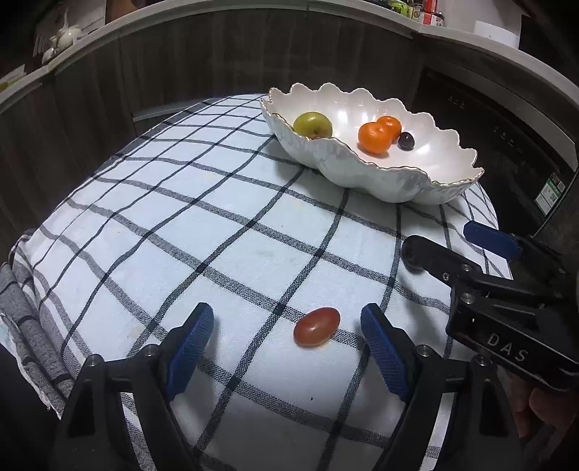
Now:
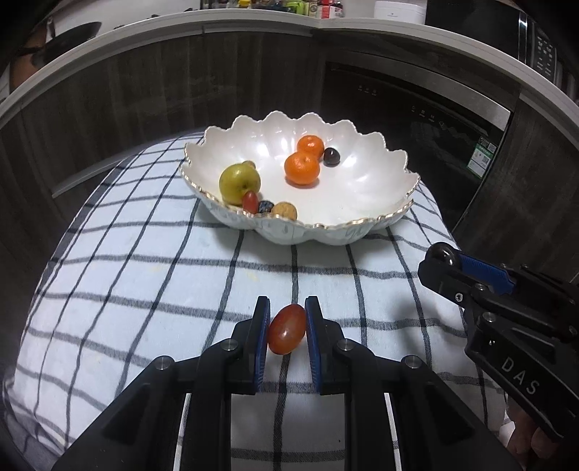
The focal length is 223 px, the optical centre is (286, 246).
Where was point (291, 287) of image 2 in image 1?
[330, 224]
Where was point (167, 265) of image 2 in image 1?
[222, 176]
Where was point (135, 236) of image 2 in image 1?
[201, 151]
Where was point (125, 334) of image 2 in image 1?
[155, 217]
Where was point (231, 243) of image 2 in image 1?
[288, 175]
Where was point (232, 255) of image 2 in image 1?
[285, 184]
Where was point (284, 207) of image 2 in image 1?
hidden
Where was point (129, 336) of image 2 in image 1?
[157, 219]
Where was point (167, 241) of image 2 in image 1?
[230, 160]
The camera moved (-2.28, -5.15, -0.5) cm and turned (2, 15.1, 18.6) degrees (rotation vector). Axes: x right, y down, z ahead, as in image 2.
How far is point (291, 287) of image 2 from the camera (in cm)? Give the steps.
Match in image 1: (330, 224)
Lens distortion: small
With the camera's turn undone = (330, 224) rotated by (-2, -15.1, -18.6) degrees = (264, 229)
Shift in y = 229 - 287 = -58 px
Pixels from centre = 229 - 246 = -17 px
Depth = (focal length * move down - pixels from centre * move ahead) / shift = (223 * (-5.15) - (-17) * (-0.5)) / (-58) = (-1148.45 - 8.5) / (-58) = -1156.95 / (-58) = 19.9 cm
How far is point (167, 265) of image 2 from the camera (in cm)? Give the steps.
Match in image 1: (222, 176)
Lens distortion: too large to triangulate
Depth: about 20.0 cm
